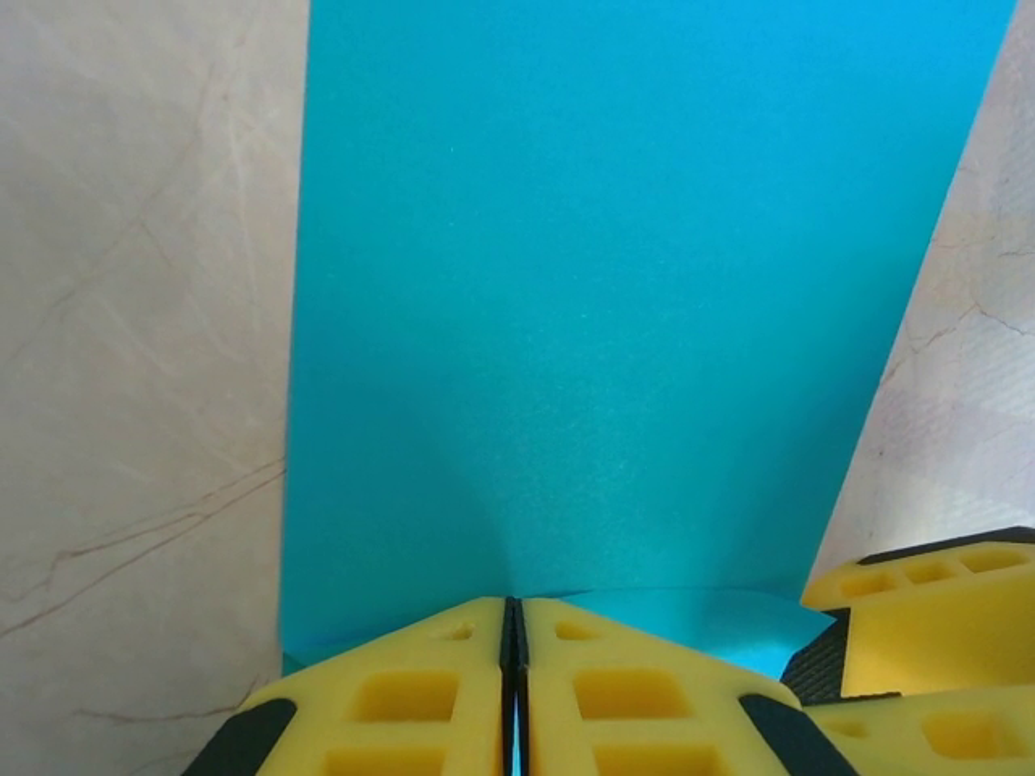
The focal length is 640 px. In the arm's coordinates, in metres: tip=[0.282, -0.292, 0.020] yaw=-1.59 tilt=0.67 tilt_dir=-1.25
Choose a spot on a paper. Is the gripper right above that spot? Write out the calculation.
Paper: at (631, 291)
Where the gripper would land: (505, 623)
Gap right in the image ≈ 0.021 m
Gap up in the image ≈ 0.047 m
Image right, in the arm's axes = (cos(yaw), sin(yaw)) = (cos(-1.59), sin(-1.59)) = (-0.019, -1.000)
Image up, in the arm's axes = (-sin(yaw), cos(yaw)) = (1.000, -0.019)
Move = gap right · image right + gap up · image up = 0.021 · (-0.019, -1.000) + 0.047 · (1.000, -0.019) = (0.047, -0.022) m
New position = tip + move = (0.282, -0.292) + (0.047, -0.022) = (0.329, -0.314) m
Length of the move = √(0.047² + (-0.022)²) = 0.052 m
Lined up (within 0.02 m)? 0.052 ≥ 0.02, so no
